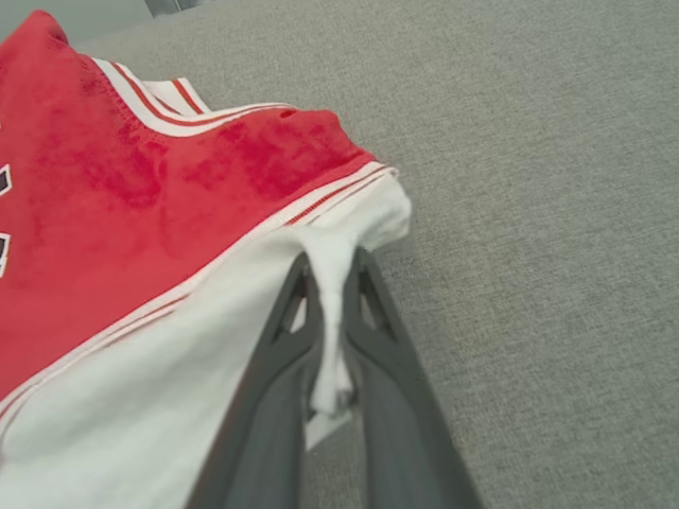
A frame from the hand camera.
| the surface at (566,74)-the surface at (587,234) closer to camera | surface at (587,234) |
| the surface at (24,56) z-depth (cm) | 23 |
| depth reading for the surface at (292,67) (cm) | 29 |
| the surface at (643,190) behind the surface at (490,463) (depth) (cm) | 4 |
